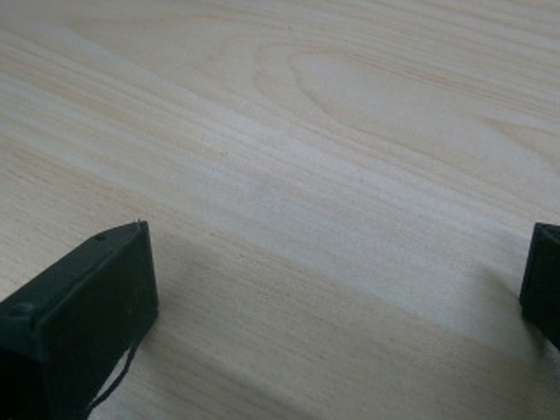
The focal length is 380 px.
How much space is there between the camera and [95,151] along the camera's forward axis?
12.2 cm

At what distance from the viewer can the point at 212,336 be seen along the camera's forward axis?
9.4 centimetres

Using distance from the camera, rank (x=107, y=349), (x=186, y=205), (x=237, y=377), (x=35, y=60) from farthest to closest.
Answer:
1. (x=35, y=60)
2. (x=186, y=205)
3. (x=237, y=377)
4. (x=107, y=349)

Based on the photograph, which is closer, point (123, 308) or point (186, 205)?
point (123, 308)

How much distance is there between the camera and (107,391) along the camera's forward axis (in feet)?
0.288

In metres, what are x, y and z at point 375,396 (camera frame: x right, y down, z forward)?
(0.022, 0.043, 0.086)

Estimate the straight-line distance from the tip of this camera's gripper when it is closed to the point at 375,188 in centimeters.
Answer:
1.8

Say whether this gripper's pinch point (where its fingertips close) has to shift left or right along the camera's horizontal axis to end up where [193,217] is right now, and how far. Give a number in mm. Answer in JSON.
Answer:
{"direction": "left", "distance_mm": 40}

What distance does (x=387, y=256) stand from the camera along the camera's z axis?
10.1 cm

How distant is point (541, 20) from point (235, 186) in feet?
0.444

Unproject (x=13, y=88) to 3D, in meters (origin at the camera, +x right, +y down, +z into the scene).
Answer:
(-0.092, -0.042, 0.136)

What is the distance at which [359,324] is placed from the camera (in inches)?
3.66

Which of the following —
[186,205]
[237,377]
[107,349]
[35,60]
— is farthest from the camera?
[35,60]

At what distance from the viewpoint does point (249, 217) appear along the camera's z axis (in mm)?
108

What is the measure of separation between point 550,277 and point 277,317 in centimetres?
6.0

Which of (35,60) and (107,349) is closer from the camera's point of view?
(107,349)

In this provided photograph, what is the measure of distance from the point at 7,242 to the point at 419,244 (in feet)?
0.371

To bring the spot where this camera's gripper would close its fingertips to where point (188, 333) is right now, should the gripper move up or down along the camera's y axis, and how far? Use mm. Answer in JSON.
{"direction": "down", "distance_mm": 24}

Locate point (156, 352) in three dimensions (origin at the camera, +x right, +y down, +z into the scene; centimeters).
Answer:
(-2.9, 3.4, 9.3)

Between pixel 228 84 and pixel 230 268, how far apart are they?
6.6 cm

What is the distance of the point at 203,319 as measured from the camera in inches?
3.78

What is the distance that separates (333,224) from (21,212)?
3.51 inches

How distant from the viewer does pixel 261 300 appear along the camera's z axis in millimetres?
97

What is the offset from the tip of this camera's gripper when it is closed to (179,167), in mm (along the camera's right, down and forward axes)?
(-46, -19, 6)

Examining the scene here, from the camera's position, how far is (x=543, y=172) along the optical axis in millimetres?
110

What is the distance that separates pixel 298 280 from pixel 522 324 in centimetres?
5.7

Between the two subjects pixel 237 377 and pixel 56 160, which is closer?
pixel 237 377
